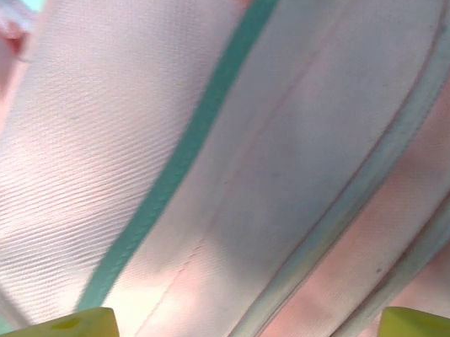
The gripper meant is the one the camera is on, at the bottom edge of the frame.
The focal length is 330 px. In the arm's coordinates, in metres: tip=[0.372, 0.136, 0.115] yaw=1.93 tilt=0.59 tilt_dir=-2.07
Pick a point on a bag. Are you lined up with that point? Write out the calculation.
Bag: pixel (242, 173)
Going straight down, the gripper lands at: (269, 303)
Offset right in the picture ≈ -0.007 m
Offset up in the picture ≈ 0.043 m
Picture right, in the arm's axes = (cos(yaw), sin(yaw)) = (cos(1.93), sin(1.93)) = (-0.352, 0.936)
Picture up, in the arm's axes = (-sin(yaw), cos(yaw)) = (-0.936, -0.352)
Move = offset right · picture right + offset up · picture up = -0.007 · (-0.352, 0.936) + 0.043 · (-0.936, -0.352) = (-0.038, -0.022) m
New position = tip + move = (0.372, 0.136) + (-0.038, -0.022) = (0.334, 0.114) m
Length of the move = √((-0.038)² + (-0.022)²) = 0.044 m
Lined up (within 0.02 m)? 0.044 ≥ 0.02, so no
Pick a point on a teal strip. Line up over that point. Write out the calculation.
Teal strip: pixel (253, 23)
Going straight down, the gripper lands at: (269, 303)
Offset right in the picture ≈ -0.001 m
Offset up in the picture ≈ 0.088 m
Picture right, in the arm's axes = (cos(yaw), sin(yaw)) = (cos(1.93), sin(1.93)) = (-0.352, 0.936)
Picture up, in the arm's axes = (-sin(yaw), cos(yaw)) = (-0.936, -0.352)
Move = offset right · picture right + offset up · picture up = -0.001 · (-0.352, 0.936) + 0.088 · (-0.936, -0.352) = (-0.082, -0.032) m
New position = tip + move = (0.372, 0.136) + (-0.082, -0.032) = (0.290, 0.104) m
Length of the move = √((-0.082)² + (-0.032)²) = 0.088 m
Lined up to begin with (within 0.02 m)? 0.088 ≥ 0.02, so no
